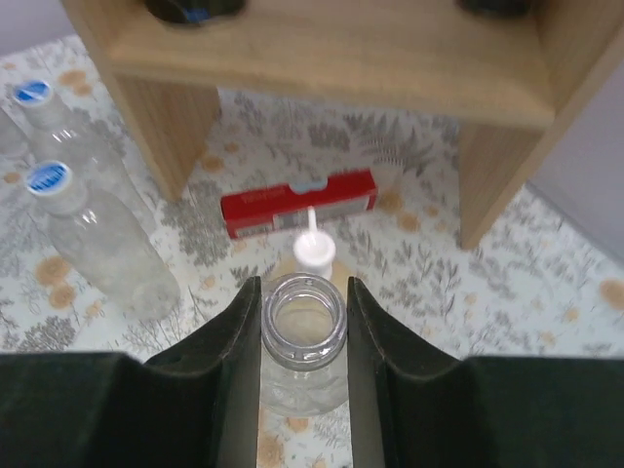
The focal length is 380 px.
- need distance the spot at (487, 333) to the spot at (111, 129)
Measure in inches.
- 23.1in
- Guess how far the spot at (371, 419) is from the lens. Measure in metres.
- 0.082m
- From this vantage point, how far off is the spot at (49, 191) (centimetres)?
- 25.2cm
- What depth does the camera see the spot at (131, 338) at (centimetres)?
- 41.7cm
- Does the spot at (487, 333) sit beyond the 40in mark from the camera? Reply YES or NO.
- NO
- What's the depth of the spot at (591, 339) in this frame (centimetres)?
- 42.3cm
